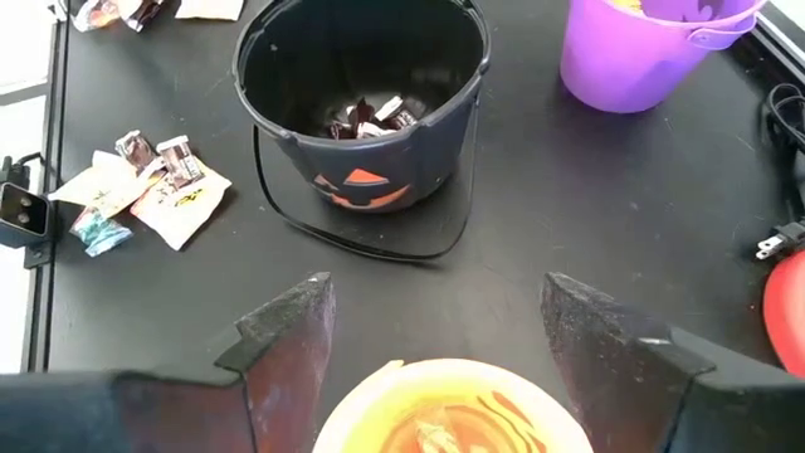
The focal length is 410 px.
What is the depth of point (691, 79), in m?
0.411
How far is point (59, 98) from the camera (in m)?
0.469
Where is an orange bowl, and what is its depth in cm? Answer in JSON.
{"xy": [439, 409], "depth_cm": 29.0}
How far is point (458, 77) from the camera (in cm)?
35.6
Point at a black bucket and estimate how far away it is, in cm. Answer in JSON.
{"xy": [362, 102], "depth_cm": 40.1}
